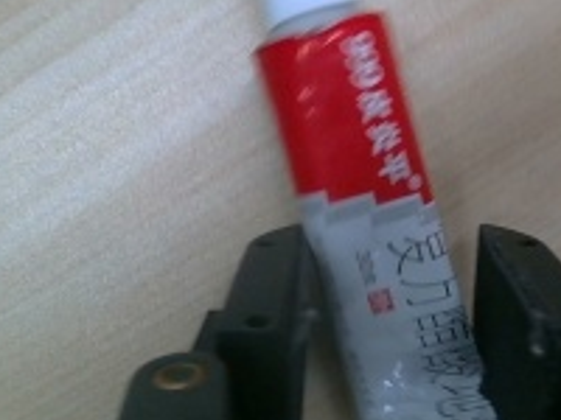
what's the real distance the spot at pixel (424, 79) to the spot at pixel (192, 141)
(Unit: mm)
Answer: 43
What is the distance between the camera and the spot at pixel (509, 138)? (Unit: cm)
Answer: 11.0
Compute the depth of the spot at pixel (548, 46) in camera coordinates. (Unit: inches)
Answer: 4.3
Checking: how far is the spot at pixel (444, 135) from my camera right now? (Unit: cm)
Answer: 11.0
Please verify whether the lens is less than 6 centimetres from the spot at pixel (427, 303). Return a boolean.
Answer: False
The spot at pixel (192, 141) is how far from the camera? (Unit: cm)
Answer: 10.8
